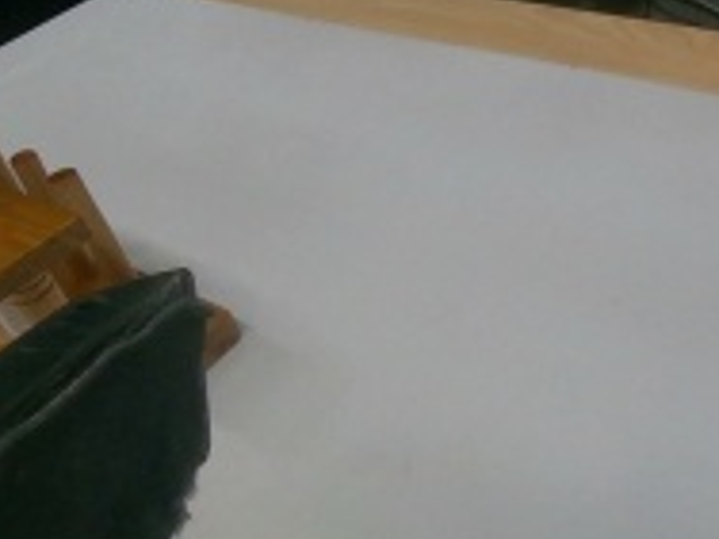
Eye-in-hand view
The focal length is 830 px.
greater camera distance (point 219,353, point 487,82) = Point 487,82
depth to point 514,338 = 0.30 meters
far object point 112,74 vs point 636,345 = Point 112,74
line length point 112,74 to point 636,345 = 0.40 meters
camera-to-point 445,529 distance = 0.25 meters
est. distance point 514,338 to point 694,254 = 0.08 meters
distance camera to point 694,254 = 0.31 meters
